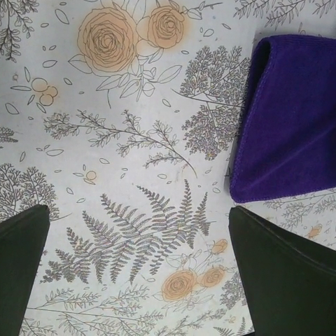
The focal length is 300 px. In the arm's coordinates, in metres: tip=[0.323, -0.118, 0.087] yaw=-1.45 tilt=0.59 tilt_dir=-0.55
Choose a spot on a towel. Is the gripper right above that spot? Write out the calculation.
Towel: pixel (321, 126)
Going straight down, the gripper lands at: (96, 155)
Gap right in the picture ≈ 0.214 m
Gap up in the picture ≈ 0.003 m
Picture right, in the arm's axes = (cos(yaw), sin(yaw)) = (cos(-1.45), sin(-1.45)) = (0.121, -0.993)
Picture up, in the arm's axes = (-sin(yaw), cos(yaw)) = (0.993, 0.121)
Move = gap right × picture right + gap up × picture up = 0.214 × (0.121, -0.993) + 0.003 × (0.993, 0.121) = (0.029, -0.212) m
Target = tip + move = (0.323, -0.118) + (0.029, -0.212) = (0.352, -0.330) m
Length of the move = √(0.029² + (-0.212)²) = 0.214 m
Lined up (within 0.02 m)? 0.214 ≥ 0.02, so no
